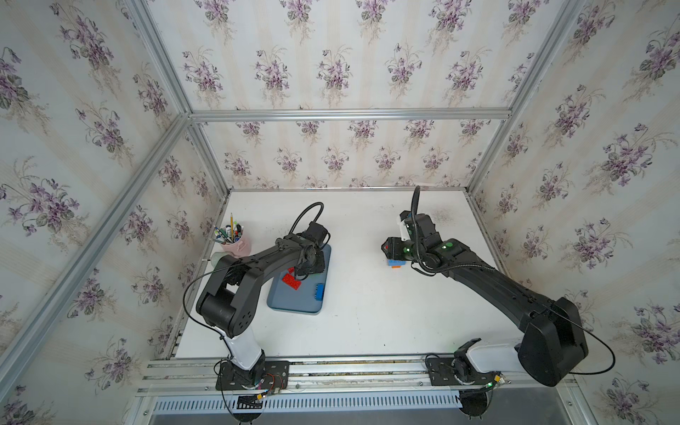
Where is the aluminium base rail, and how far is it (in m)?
(386, 387), 0.734 m
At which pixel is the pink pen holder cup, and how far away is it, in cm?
(234, 247), 92.7 cm
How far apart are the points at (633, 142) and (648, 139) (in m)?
0.030
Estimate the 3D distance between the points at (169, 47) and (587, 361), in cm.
128.2
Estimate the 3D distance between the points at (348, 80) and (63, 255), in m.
0.908
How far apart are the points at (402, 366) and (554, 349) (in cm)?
46.5
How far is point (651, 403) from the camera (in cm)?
57.0
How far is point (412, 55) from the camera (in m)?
0.854
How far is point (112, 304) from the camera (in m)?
0.658
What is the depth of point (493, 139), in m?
1.063
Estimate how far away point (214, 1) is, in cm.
73.0
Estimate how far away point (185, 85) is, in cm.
89.5
